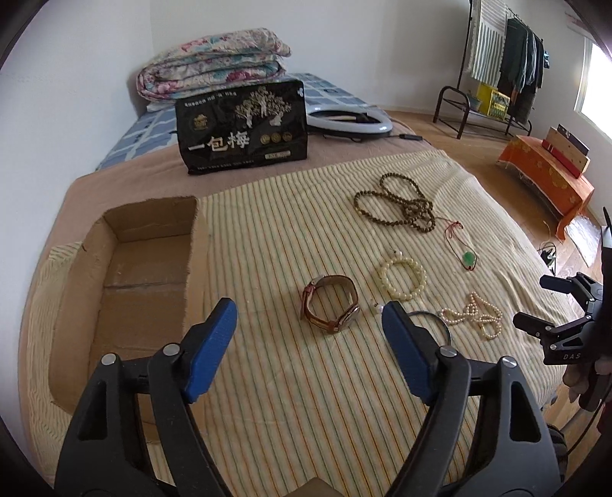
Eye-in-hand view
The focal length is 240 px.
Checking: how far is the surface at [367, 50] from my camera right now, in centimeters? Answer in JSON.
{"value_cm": 127.3}

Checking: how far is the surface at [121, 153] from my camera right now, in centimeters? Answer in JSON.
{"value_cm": 54.0}

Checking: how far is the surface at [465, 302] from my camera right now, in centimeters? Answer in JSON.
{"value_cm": 23.5}

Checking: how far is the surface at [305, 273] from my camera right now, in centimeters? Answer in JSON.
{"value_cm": 26.1}

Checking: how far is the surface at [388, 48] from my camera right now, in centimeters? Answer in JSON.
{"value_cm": 127.2}

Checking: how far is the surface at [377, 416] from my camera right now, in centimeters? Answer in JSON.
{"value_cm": 16.0}

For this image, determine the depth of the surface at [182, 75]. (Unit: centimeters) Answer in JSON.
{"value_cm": 76.4}

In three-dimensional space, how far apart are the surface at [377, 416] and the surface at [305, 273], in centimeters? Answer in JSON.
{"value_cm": 16.9}

